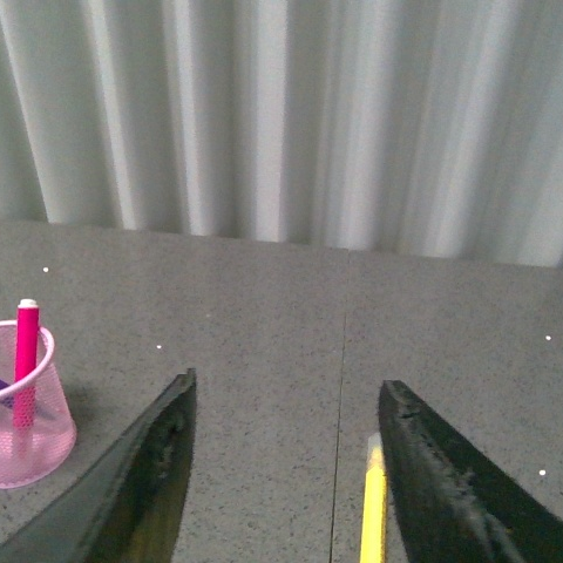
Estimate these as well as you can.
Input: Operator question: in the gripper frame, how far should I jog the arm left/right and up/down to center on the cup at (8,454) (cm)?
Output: Left: 17.6 cm and down: 19.1 cm
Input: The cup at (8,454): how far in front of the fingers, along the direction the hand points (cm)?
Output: About 14.3 cm
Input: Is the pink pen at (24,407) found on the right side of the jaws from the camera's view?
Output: No
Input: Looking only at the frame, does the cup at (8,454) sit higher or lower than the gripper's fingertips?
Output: Lower
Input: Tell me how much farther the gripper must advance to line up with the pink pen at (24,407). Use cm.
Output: About 15.0 cm
